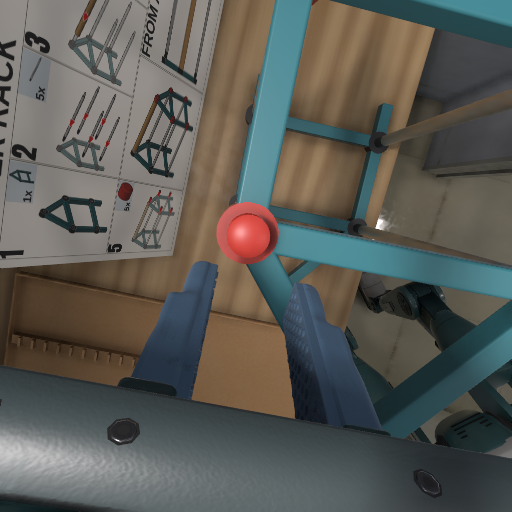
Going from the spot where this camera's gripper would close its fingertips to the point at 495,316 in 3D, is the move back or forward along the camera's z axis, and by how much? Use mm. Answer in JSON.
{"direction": "forward", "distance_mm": 75}

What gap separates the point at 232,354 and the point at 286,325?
511 mm

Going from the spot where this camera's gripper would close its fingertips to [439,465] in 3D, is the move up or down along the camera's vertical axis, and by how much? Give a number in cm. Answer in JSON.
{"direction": "down", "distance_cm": 2.2}

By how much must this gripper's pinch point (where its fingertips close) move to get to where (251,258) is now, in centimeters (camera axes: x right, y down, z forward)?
(-0.1, -1.5, 4.2)

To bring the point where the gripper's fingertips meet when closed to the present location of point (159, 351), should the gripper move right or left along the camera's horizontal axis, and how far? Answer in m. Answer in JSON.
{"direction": "left", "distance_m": 0.023}

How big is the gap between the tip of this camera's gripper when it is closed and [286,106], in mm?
99

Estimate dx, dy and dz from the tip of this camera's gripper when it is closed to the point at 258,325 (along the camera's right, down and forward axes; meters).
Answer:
(0.006, 0.108, 0.473)

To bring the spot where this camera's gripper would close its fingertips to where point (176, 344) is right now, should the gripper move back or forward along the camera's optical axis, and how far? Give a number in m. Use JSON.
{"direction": "back", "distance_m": 0.059}

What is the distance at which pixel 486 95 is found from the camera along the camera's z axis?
112.4 centimetres

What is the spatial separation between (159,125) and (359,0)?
0.355 meters

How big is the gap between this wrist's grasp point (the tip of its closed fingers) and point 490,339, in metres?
0.163

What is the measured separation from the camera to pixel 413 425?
22.0 centimetres

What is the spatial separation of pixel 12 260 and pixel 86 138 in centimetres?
15.3

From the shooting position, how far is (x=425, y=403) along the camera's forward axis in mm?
217

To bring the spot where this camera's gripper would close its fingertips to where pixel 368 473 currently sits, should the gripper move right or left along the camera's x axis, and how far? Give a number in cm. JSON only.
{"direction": "right", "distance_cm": 2.0}

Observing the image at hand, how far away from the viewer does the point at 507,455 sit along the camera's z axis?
23.13 inches

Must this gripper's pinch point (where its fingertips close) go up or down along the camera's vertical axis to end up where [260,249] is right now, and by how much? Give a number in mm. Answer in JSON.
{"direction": "up", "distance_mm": 19}

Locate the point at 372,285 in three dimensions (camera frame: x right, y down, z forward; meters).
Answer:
(0.474, 0.120, 1.427)

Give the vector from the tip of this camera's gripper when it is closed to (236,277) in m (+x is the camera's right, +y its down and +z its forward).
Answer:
(-0.032, 0.021, 0.459)

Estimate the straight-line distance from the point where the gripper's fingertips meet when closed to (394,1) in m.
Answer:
0.166
